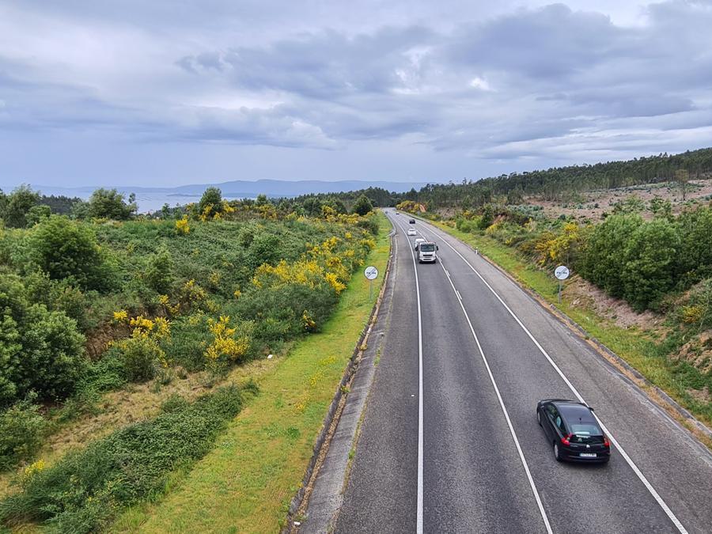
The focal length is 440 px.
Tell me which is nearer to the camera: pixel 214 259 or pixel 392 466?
pixel 392 466

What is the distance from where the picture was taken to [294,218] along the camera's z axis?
182 ft

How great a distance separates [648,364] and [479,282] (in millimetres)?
17174

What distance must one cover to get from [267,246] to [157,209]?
32.9 m

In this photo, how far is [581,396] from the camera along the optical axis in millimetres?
15782

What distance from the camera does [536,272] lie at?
35.3 meters

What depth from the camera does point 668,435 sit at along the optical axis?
13199 mm

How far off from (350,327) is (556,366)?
10.6 m

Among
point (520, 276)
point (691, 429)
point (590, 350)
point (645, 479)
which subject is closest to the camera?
point (645, 479)

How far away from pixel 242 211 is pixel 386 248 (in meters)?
18.2

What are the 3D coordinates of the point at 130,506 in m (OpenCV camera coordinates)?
(-5.28, 5.64, 10.49)

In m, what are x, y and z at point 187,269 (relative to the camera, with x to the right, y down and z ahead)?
(-10.12, 0.15, 26.64)

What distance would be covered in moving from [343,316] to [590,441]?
16.3 m

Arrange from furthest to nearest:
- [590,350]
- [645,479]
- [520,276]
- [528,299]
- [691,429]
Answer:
[520,276] > [528,299] > [590,350] > [691,429] > [645,479]

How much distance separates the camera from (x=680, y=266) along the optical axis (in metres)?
21.5

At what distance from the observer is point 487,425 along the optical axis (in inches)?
557

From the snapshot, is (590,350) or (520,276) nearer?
(590,350)

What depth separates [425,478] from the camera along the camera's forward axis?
11698mm

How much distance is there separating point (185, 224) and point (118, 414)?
21.9 m

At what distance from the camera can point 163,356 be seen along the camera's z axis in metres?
18.3

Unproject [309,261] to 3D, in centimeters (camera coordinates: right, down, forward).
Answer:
(-374, -44, 3578)

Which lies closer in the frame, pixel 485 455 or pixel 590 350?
pixel 485 455

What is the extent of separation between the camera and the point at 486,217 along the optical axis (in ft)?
215
